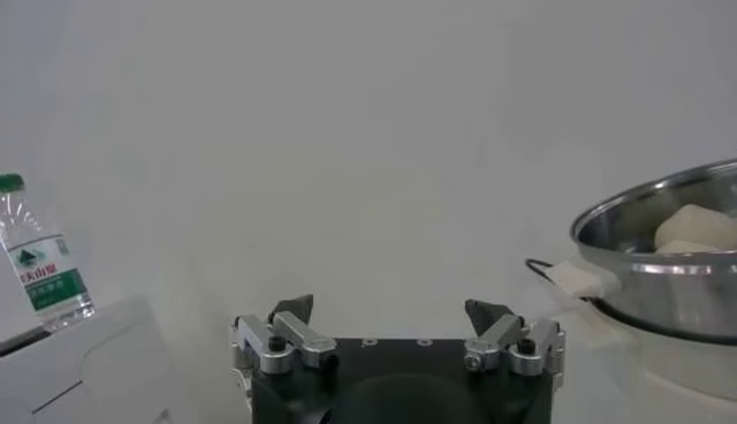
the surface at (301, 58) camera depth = 69 cm
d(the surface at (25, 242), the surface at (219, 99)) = 37 cm
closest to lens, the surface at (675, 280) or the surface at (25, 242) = The surface at (675, 280)
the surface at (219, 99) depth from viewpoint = 71 cm
